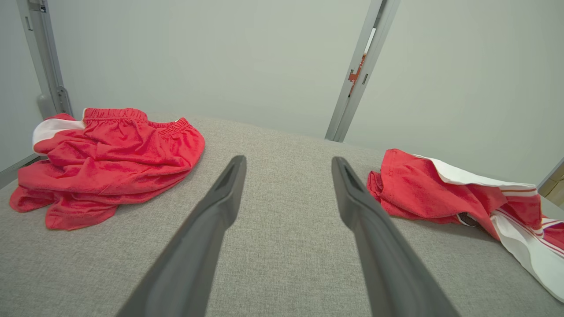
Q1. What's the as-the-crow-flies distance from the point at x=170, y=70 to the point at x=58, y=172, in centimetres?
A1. 56.9

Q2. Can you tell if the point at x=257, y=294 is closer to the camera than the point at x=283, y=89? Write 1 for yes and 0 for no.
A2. 1

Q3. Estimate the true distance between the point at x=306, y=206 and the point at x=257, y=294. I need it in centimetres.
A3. 11.9

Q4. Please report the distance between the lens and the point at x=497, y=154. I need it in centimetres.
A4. 82.7

